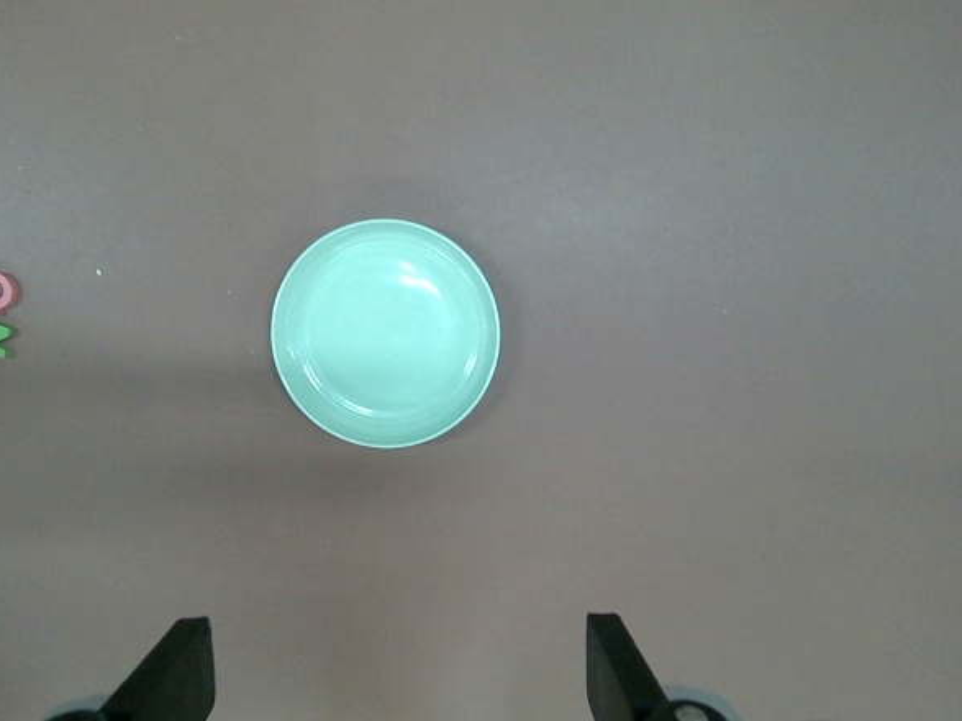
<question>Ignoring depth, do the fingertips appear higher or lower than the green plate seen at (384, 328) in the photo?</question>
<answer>lower</answer>
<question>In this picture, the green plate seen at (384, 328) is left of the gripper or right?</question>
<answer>left</answer>
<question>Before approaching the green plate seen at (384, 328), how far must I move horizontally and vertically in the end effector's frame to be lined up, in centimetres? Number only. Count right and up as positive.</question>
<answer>[-3.6, 7.2]</answer>
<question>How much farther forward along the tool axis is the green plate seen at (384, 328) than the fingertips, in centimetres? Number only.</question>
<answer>41.5</answer>
